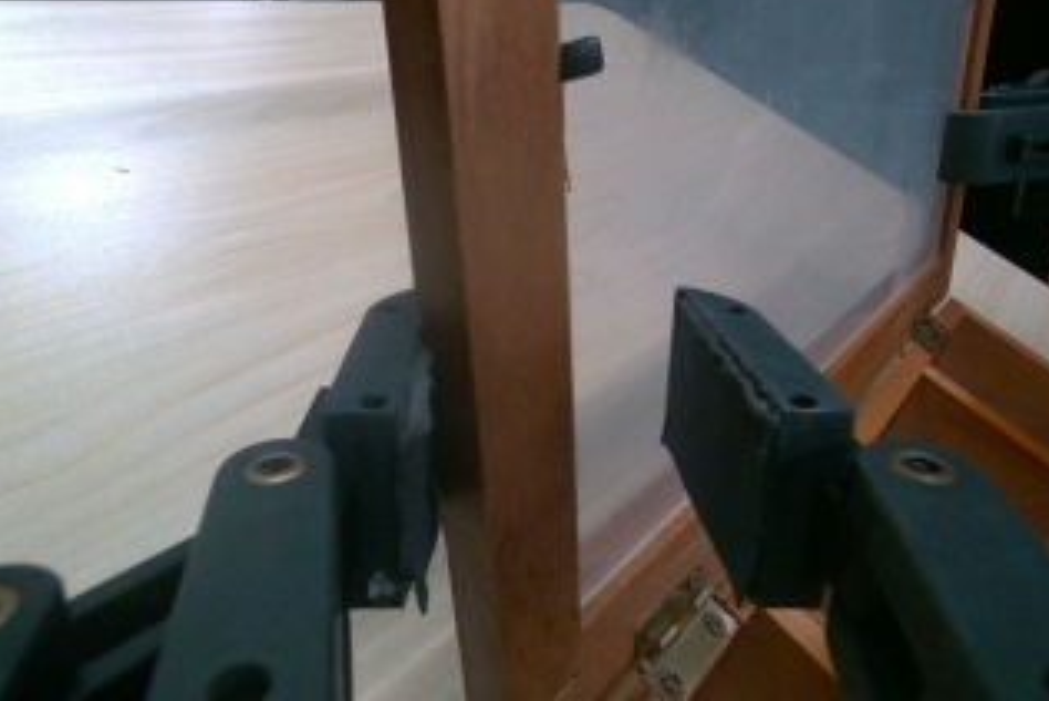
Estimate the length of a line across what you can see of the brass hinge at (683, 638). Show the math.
Physical size ~ 1.1 cm
Opposite edges: (656, 615), (712, 662)
Size in pixels = sqrt((712 - 656)**2 + (662 - 615)**2) = 73 px
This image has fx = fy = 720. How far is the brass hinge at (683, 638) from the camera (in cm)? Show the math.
Depth = focal length * physical size / size in pixels = 720 * 1.1 / 73 = 10.8 cm
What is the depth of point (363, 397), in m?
0.07
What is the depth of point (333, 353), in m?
0.22
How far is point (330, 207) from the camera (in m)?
0.28
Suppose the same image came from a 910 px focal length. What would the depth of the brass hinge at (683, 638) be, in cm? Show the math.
Depth = focal length * physical size / size in pixels = 910 * 1.1 / 73 = 13.7 cm
